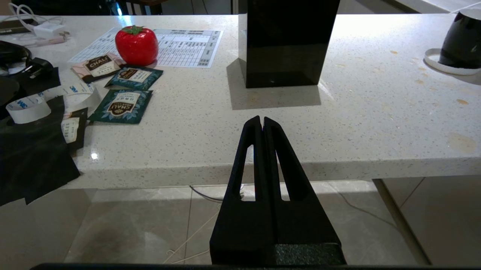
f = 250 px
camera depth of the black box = 381 mm.
